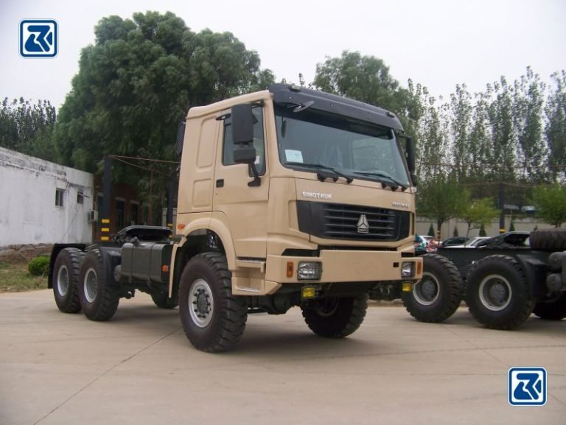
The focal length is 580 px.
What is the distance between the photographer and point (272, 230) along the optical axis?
246 inches

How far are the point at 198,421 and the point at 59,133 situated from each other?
3105 centimetres

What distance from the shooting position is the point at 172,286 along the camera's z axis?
25.2ft

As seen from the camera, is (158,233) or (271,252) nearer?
(271,252)

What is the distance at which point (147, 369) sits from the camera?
245 inches

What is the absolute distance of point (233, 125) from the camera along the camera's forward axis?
637 centimetres

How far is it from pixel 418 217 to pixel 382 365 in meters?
34.2

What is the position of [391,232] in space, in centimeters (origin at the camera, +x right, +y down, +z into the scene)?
(133, 24, 706)

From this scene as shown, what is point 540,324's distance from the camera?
10172 mm

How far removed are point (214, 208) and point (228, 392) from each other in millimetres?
2483

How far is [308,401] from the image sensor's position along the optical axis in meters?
5.07

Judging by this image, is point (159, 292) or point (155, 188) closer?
point (159, 292)

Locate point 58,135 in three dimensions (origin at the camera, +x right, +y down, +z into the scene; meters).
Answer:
(-12.71, -4.34, 32.66)

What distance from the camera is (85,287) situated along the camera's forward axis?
9.78 m

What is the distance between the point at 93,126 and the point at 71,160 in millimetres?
4714

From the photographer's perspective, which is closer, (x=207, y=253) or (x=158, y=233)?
(x=207, y=253)

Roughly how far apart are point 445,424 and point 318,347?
3.37m

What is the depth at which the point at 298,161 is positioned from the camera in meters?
6.46

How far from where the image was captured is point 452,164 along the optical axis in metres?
37.7

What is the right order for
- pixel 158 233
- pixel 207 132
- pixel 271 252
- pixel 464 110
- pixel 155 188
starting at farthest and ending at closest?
pixel 464 110 > pixel 155 188 > pixel 158 233 > pixel 207 132 > pixel 271 252

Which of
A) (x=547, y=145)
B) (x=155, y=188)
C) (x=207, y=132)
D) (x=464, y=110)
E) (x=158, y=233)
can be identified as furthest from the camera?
(x=464, y=110)

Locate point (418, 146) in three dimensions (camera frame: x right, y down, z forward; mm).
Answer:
(8855, -4295, 37750)

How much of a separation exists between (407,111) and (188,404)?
35028mm
